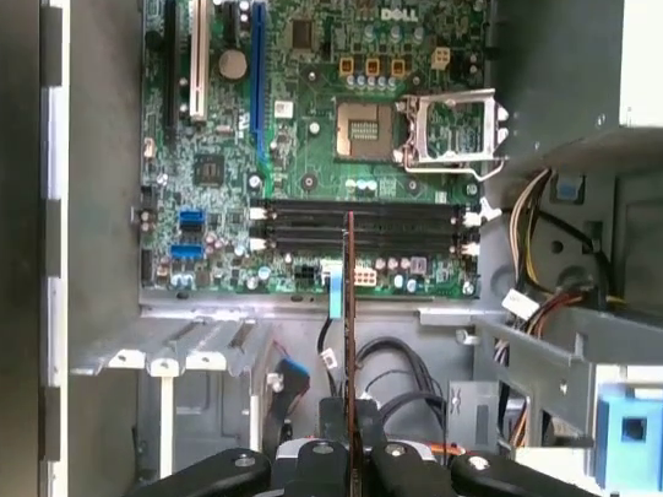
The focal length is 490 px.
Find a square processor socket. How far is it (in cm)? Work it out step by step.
Pixel: (364, 124)
Edge pixels: (363, 160), (365, 103)
Size in the image = sqrt((365 - 363)^2 + (160 - 103)^2) = 57 px
Physical size ≈ 4.0 cm
Depth = focal length * physical size / size in the image = 490 * 4.0 / 57 = 34.4 cm
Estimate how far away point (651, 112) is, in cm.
20.9
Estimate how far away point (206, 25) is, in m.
0.331
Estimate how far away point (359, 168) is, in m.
0.349
